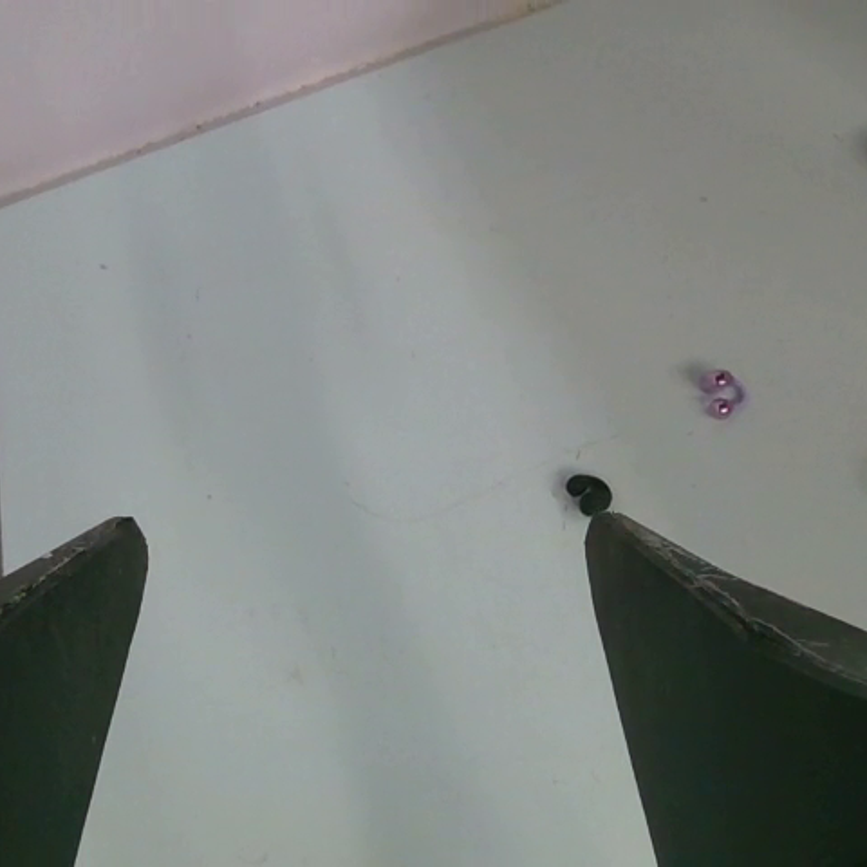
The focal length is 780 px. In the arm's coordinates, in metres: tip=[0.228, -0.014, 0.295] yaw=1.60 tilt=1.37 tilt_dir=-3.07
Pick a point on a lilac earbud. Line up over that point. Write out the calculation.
Lilac earbud: at (717, 383)
Where the gripper would land: (484, 731)
Error right in the picture ≈ 0.152 m
Error up in the picture ≈ 0.189 m
Picture right, in the arm's axes = (cos(yaw), sin(yaw)) = (cos(1.60), sin(1.60)) = (-0.029, 1.000)
Picture up, in the arm's axes = (-sin(yaw), cos(yaw)) = (-1.000, -0.029)
Move = error right × picture right + error up × picture up = 0.152 × (-0.029, 1.000) + 0.189 × (-1.000, -0.029) = (-0.193, 0.147) m
Goal = tip + move = (0.228, -0.014) + (-0.193, 0.147) = (0.035, 0.133) m
Length of the move = √((-0.193)² + 0.147²) = 0.243 m
Lined up before the move (within 0.02 m)? 0.243 ≥ 0.02, so no
